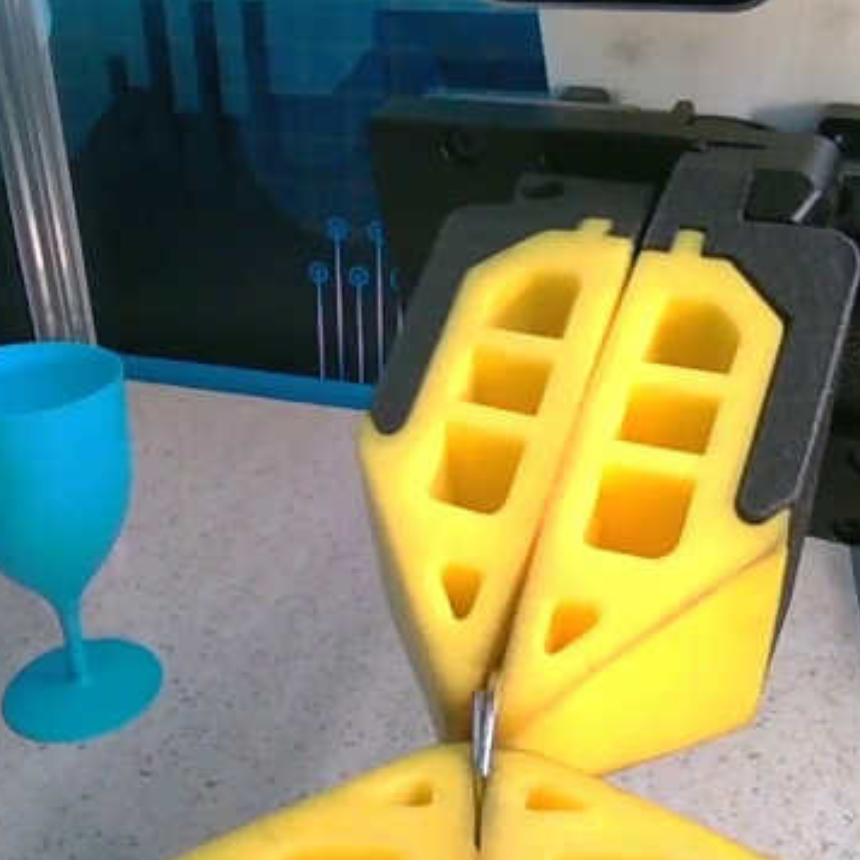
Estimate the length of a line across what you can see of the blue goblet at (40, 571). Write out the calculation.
Actual size ≈ 18.2 cm
Edge pixels: (11, 345), (62, 739)
Apparent size = √((62 − 11)² + (739 − 345)²) = 397 px
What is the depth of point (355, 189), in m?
0.752
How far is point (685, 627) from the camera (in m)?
0.095
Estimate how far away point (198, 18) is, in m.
0.725
